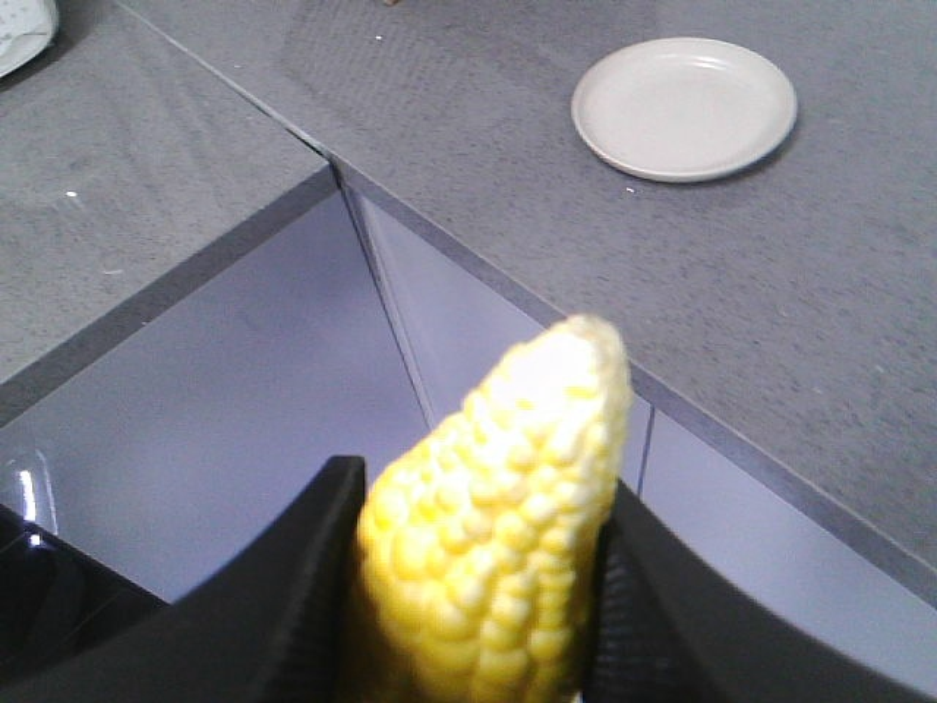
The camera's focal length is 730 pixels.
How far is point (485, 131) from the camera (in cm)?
72.1
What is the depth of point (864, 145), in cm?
64.4
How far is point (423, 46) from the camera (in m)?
0.83
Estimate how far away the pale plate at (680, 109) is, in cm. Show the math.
Actual size ~ 19.9 cm
Endpoints: (573, 109), (797, 109)
Apparent size = 797 - 573 = 224 px
Depth = focal length * actual size / apparent size = 730 * 19.9 / 224 = 64.9 cm
